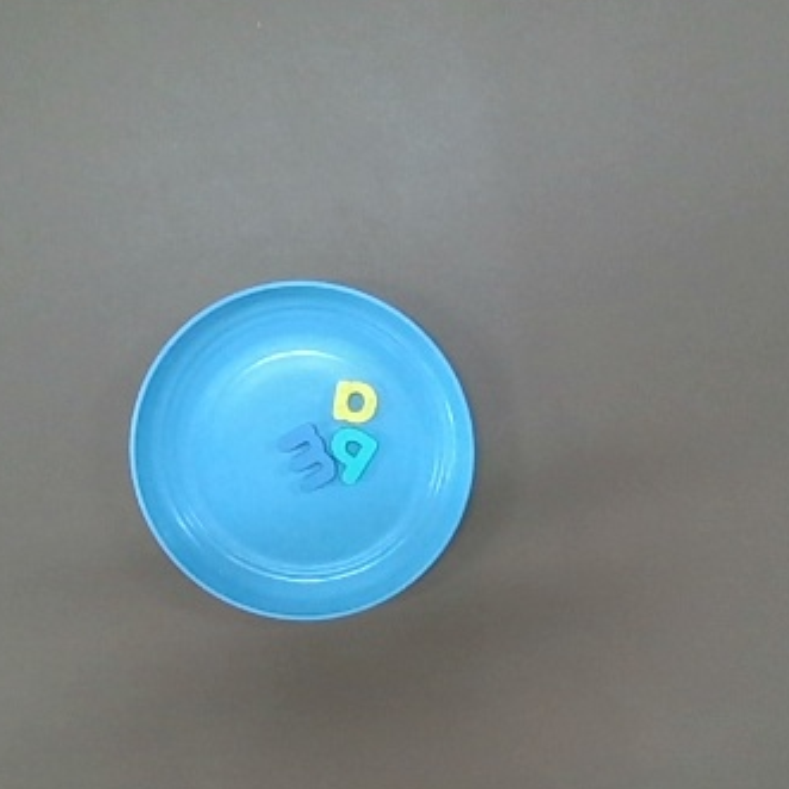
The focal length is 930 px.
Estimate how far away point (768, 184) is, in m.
0.53
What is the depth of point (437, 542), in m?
0.54
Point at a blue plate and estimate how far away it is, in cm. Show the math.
Location: (303, 444)
Endpoints: (182, 330), (423, 571)
Size in the image = √((423 - 182)² + (571 - 330)²) = 341 px
Physical size ≈ 19.5 cm
Depth = focal length × physical size / size in the image = 930 × 19.5 / 341 = 53.2 cm
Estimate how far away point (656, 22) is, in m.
0.51
